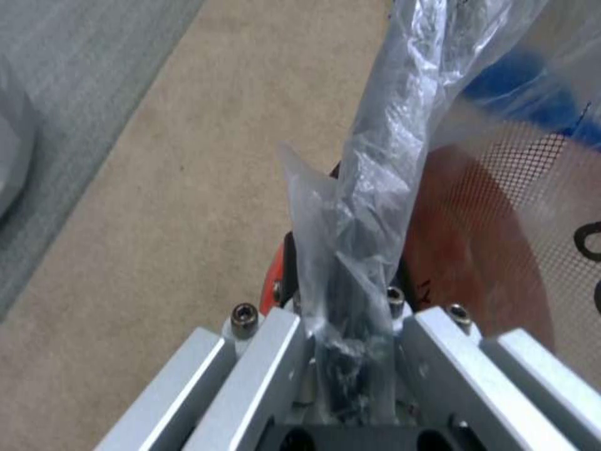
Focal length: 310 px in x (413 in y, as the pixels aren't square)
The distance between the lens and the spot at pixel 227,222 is 20.5in.
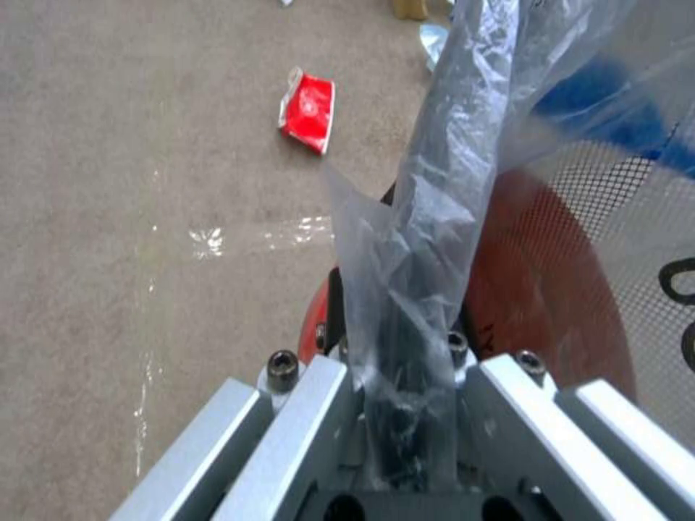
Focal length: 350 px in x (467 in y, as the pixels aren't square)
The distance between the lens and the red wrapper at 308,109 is 26.5in.
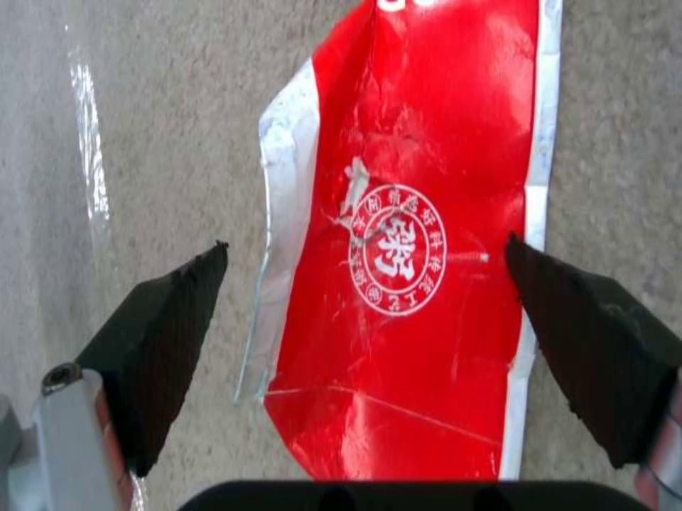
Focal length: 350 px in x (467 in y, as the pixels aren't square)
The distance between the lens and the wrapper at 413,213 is 4.8in.
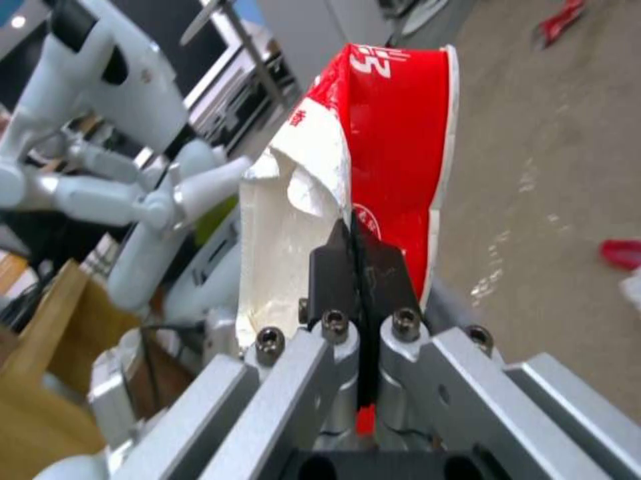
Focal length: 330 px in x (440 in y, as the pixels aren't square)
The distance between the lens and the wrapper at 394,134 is 6.1in.
